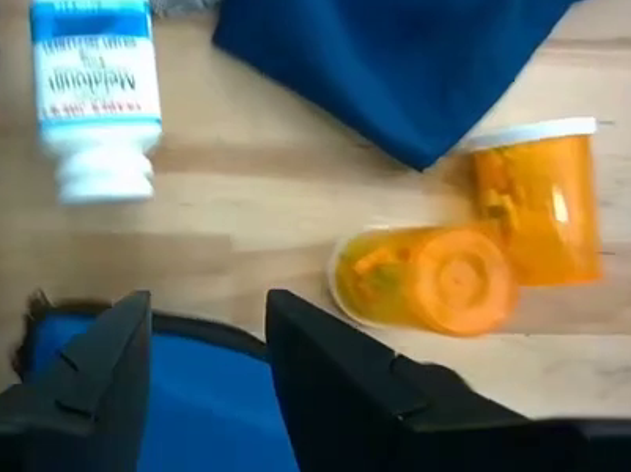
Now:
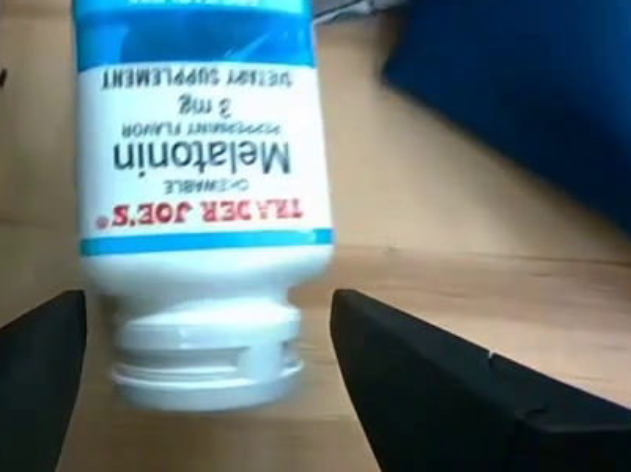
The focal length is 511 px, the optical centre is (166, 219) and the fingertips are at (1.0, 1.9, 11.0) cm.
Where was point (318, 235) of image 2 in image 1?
[152, 121]
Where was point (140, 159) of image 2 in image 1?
[62, 84]
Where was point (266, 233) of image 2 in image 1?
[124, 118]
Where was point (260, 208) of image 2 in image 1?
[119, 105]
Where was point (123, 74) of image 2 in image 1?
[53, 43]
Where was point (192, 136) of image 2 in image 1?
[86, 72]
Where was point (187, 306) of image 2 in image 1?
[87, 153]
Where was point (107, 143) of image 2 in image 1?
[46, 77]
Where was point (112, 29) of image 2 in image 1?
[48, 22]
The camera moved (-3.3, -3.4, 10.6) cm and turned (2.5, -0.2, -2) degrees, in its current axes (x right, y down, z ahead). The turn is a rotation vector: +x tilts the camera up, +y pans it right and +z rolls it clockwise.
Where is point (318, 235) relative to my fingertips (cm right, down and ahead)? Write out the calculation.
In image 1: (152, 121)
Lens distortion: small
Corrected for the turn = (152, 121) rotated by (-2.5, 0.2, 2) degrees = (157, 144)
Parallax in x = 157 − 318 = -161 px
Pixels from centre = 157 − 166 = -9 px
Depth = (focal length × move right − pixels from centre × move ahead) / parallax = (511 × (-3.3) − (-9) × 10.6) / (-161) = (-1686.3 − (-95.4)) / (-161) = -1590.9 / (-161) = 9.9 cm
Right of the camera = (x − centre x) × depth / focal length = (318 − 166) × 9.9 / 511 = 2.9 cm
Down from the camera = (y − centre y) × depth / focal length = (235 − 219) × 9.9 / 511 = 0.3 cm
Offset = (right, down, depth) − fingertips = (2.9, 0.3, 9.9) − (1.0, 1.9, 11.0) = (1.9, -1.6, -1.1) cm
Between the fingers? no
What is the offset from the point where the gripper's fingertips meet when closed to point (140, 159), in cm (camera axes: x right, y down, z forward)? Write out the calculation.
In image 1: (62, 84)
Lens distortion: small
Corrected for the turn = (62, 84) rotated by (-2.5, 0.2, 2) degrees = (69, 104)
Parallax in x = 69 − 140 = -71 px
Pixels from centre = 69 − 166 = -97 px
Depth = (focal length × move right − pixels from centre × move ahead) / parallax = (511 × (-3.3) − (-97) × 10.6) / (-71) = (-1686.3 − (-1028.2)) / (-71) = -658.1 / (-71) = 9.3 cm
Right of the camera = (x − centre x) × depth / focal length = (140 − 166) × 9.3 / 511 = -0.5 cm
Down from the camera = (y − centre y) × depth / focal length = (159 − 219) × 9.3 / 511 = -1.1 cm
Offset = (right, down, depth) − fingertips = (-0.5, -1.1, 9.3) − (1.0, 1.9, 11.0) = (-1.5, -3.0, -1.7) cm
Between the fingers? no
